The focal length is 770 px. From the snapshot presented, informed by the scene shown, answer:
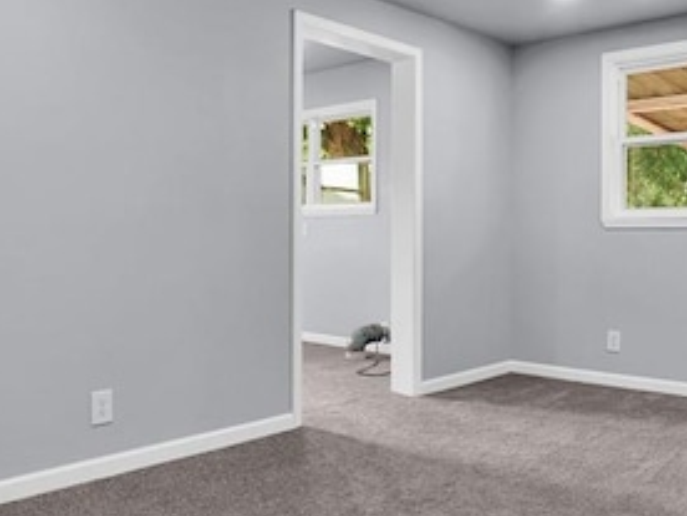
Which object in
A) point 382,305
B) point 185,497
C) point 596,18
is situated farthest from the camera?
point 382,305

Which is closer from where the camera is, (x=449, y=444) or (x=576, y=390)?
(x=449, y=444)

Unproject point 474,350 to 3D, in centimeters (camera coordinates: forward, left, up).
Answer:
(534, -92, -63)

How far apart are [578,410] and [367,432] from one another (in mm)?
1292

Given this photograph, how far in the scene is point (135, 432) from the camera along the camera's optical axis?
140 inches

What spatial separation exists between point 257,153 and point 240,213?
0.32 m

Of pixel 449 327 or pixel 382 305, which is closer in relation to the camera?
pixel 449 327

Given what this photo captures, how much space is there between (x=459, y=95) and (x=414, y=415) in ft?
7.07

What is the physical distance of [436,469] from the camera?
11.2ft

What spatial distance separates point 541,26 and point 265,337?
2798 mm

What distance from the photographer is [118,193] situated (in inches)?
136

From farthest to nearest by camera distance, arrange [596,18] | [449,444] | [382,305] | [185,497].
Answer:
[382,305] → [596,18] → [449,444] → [185,497]

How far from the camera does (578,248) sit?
5.22 meters

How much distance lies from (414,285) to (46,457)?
237 cm

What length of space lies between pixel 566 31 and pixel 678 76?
0.81 m

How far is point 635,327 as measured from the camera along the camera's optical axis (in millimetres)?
4949

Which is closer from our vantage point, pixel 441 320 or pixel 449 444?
pixel 449 444

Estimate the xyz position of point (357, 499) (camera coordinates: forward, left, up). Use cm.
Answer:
(307, -7, -93)

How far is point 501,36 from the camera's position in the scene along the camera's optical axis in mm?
5337

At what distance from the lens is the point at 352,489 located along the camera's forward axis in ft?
10.5

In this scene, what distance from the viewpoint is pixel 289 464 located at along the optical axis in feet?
11.6

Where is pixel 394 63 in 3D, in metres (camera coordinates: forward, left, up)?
(4.92, -0.34, 1.26)

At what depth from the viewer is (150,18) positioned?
3.54 meters
